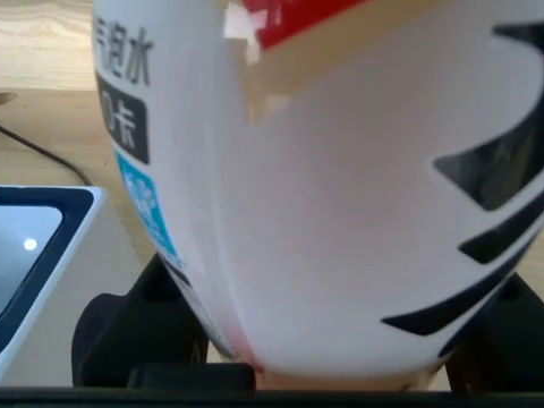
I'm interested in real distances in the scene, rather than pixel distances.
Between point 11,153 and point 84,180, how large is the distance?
0.433 feet

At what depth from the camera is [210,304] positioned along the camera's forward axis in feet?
0.219

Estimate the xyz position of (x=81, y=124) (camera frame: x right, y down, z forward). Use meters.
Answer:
(-0.213, -0.089, 0.422)

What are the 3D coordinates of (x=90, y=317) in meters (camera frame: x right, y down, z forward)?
(-0.082, 0.052, 0.170)

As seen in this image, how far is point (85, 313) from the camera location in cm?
16.7

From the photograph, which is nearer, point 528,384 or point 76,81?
point 528,384

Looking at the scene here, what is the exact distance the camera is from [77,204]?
174mm

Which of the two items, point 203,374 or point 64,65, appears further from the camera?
point 64,65

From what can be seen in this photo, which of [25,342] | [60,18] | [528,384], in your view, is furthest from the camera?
[60,18]

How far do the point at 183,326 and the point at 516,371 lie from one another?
0.210 ft

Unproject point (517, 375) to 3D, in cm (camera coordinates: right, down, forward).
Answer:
(4.4, 3.1, 6.4)

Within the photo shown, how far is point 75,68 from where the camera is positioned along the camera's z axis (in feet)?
1.630

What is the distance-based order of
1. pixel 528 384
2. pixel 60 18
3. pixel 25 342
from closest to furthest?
pixel 528 384 < pixel 25 342 < pixel 60 18

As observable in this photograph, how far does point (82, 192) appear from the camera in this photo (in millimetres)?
181

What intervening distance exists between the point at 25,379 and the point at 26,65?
0.508 m

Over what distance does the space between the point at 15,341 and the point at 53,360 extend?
0.074 ft

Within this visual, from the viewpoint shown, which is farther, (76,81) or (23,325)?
(76,81)

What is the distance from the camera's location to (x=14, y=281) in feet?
0.510

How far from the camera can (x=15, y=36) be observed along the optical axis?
483 millimetres

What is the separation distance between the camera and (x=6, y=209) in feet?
0.586

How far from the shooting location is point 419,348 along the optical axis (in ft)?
0.214

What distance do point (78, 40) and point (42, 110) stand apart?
0.099 metres

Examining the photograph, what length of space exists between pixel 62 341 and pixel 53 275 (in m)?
0.028
